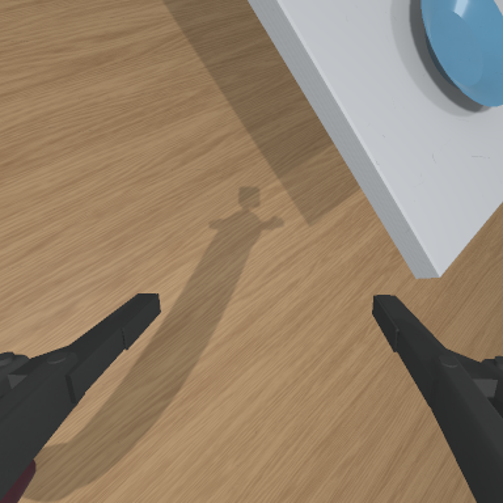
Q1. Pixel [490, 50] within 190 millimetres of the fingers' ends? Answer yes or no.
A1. no

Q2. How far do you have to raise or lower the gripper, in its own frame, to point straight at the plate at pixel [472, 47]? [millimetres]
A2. Looks like 183 millimetres up.

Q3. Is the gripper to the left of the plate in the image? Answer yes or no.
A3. yes

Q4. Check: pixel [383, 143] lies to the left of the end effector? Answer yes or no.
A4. no

